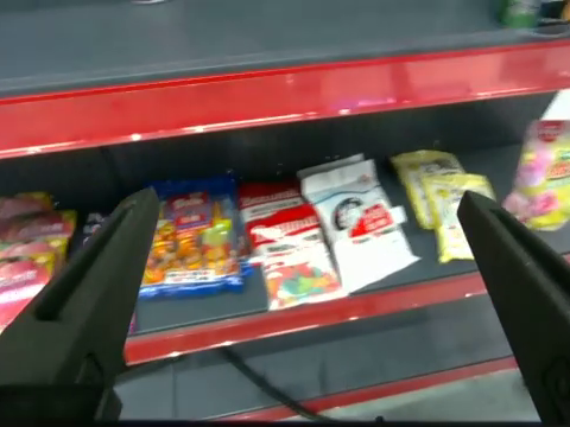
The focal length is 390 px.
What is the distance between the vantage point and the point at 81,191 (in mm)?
724

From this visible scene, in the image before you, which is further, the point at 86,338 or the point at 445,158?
the point at 445,158

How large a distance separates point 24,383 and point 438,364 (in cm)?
105.4

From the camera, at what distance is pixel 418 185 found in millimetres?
757

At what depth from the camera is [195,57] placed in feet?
0.98

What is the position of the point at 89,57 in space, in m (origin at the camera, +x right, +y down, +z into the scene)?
(-0.151, -0.121, 0.303)

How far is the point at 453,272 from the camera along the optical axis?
0.66 metres

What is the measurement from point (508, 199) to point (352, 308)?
0.36 m

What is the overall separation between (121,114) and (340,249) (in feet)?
1.45

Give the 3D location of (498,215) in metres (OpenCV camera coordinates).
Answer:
(0.062, 0.001, 0.115)

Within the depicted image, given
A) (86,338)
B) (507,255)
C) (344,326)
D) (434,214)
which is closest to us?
(86,338)

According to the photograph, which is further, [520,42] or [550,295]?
[520,42]

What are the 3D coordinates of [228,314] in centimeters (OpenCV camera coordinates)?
(-8.7, 15.7, 59.9)

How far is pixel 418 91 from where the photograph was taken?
0.32 metres

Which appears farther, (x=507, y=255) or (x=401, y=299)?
(x=401, y=299)

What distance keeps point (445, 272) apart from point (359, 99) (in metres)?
0.45

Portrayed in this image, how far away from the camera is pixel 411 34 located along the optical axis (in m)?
0.32

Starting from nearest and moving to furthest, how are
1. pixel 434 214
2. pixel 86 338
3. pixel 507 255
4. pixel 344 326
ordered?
pixel 86 338 < pixel 507 255 < pixel 434 214 < pixel 344 326

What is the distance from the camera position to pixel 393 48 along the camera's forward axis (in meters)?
0.30

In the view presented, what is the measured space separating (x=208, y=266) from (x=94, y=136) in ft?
1.19

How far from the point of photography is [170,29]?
33.3 cm

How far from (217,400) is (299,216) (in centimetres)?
51.3

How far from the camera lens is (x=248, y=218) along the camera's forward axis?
70.0cm
